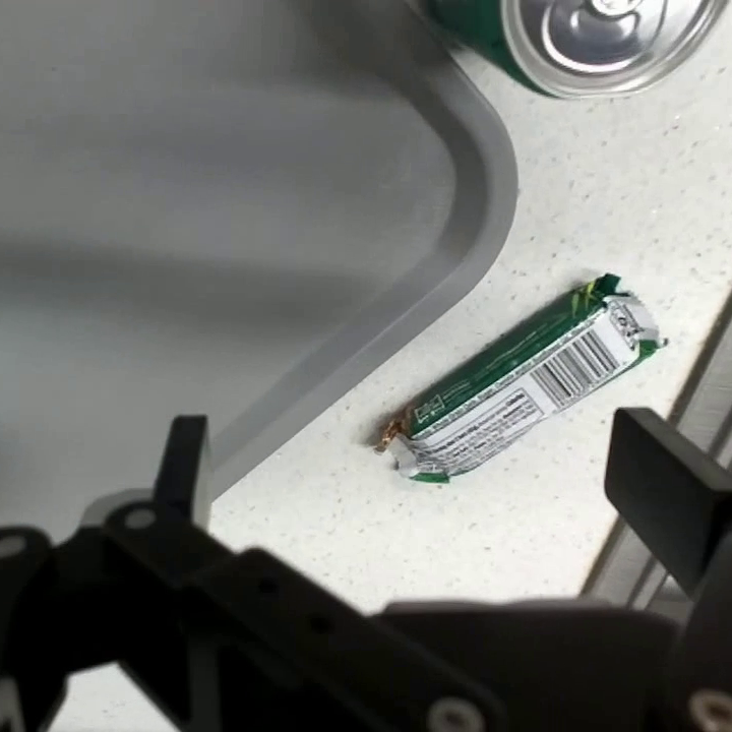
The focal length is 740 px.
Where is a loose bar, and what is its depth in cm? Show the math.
Pixel: (523, 381)
Edges: (394, 461), (642, 302)
Apparent size = √((642 − 394)² + (461 − 302)²) = 295 px
Real size ≈ 13.3 cm
Distance = focal length × real size / apparent size = 740 × 13.3 / 295 = 33.4 cm
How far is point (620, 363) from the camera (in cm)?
32.2
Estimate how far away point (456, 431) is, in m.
0.337
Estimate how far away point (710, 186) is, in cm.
30.5
